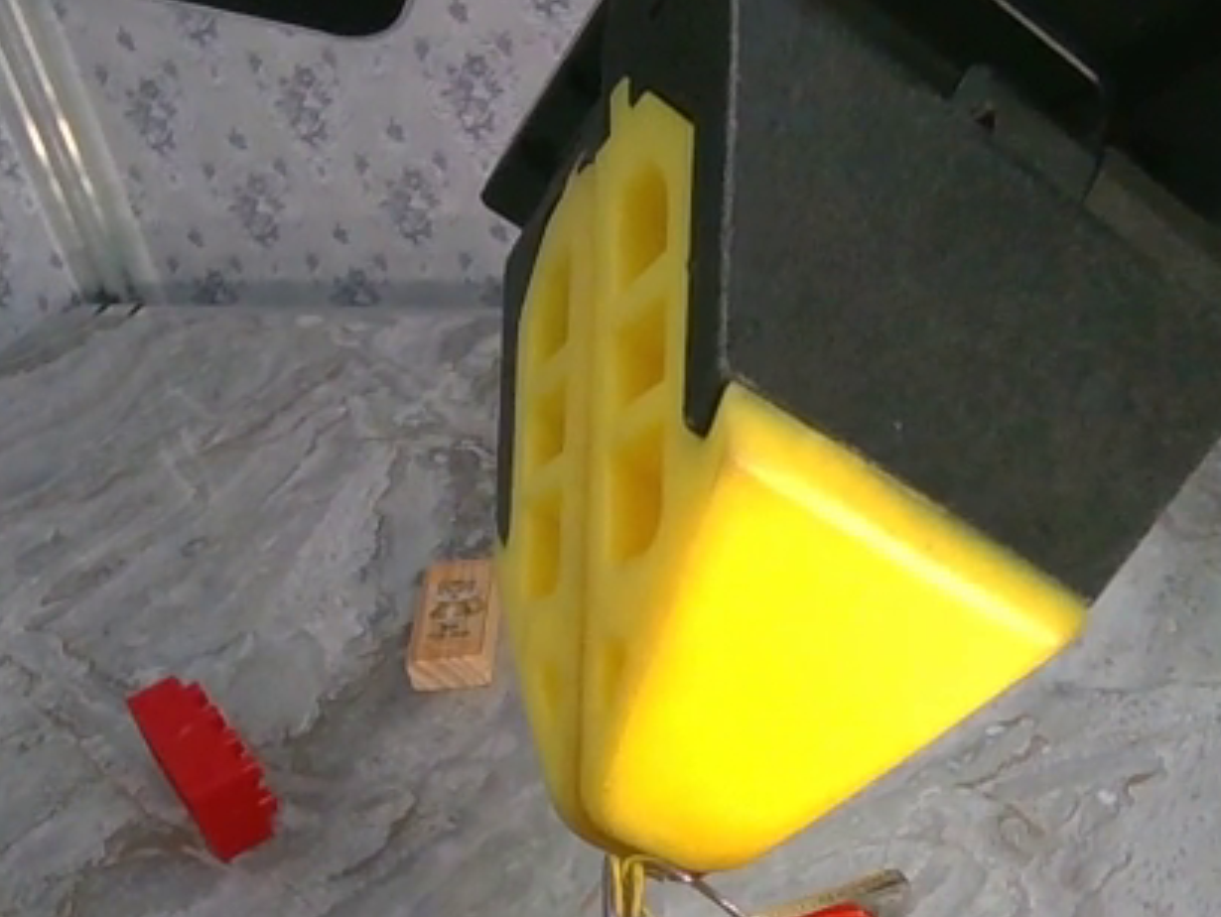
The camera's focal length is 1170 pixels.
which one closer to camera, the tan wooden block at (457, 614) or the red block at (212, 772)?
=> The red block
The red block at (212, 772): how wide?
=> 1.0 in
